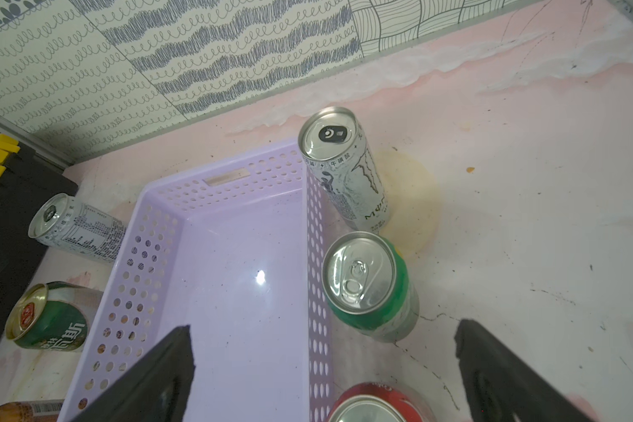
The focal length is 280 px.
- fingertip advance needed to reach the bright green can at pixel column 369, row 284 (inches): 3
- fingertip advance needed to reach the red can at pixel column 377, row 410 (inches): 1
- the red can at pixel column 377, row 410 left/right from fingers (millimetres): right by 30
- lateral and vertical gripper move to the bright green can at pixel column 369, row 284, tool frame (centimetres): right by 3, then down by 6
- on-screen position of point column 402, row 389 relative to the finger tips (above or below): below
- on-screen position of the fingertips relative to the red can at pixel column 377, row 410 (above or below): above
